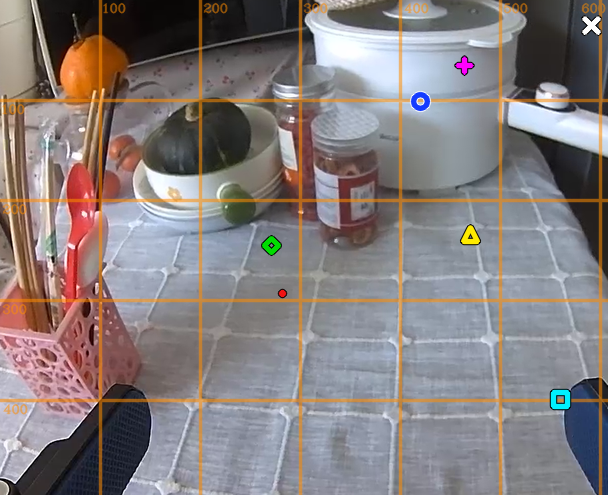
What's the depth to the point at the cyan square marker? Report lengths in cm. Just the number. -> 30.3
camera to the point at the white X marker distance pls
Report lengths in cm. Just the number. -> 47.0
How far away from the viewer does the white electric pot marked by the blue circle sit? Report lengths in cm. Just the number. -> 43.8
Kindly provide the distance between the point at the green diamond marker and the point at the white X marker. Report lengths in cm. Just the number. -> 46.1
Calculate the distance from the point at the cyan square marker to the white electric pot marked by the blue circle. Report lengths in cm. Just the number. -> 29.4
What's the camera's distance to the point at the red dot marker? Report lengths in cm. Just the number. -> 42.8
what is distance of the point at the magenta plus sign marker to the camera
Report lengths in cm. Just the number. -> 41.3
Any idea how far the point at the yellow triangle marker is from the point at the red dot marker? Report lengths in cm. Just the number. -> 19.2
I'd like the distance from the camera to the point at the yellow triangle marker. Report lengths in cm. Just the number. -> 46.0
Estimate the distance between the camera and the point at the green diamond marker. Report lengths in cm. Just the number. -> 47.8
